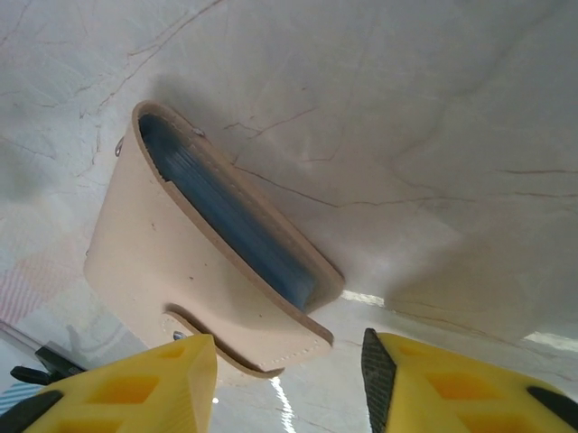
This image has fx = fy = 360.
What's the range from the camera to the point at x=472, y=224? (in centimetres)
About 7.1 centimetres from the camera.
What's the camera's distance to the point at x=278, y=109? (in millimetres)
It's about 79 millimetres away.
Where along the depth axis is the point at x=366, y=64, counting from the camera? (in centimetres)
Approximately 6.5 centimetres.
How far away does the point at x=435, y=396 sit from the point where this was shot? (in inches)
The depth is 2.4 inches.
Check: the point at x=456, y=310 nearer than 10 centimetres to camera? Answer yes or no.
yes
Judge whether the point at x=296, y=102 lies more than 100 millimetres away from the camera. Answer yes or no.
no
